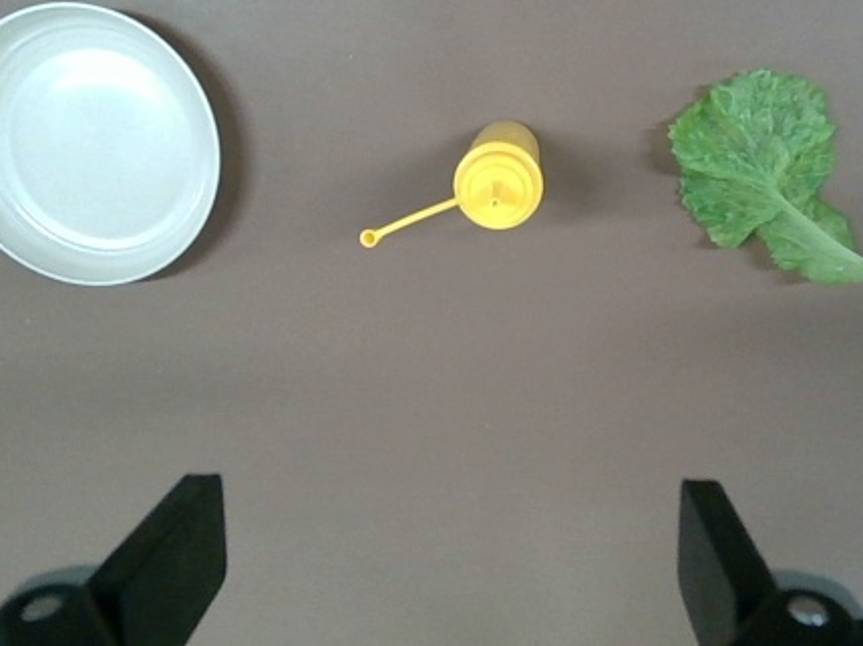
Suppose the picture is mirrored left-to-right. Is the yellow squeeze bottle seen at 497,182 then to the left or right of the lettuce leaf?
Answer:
Right.
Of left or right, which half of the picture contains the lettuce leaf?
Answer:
Right.
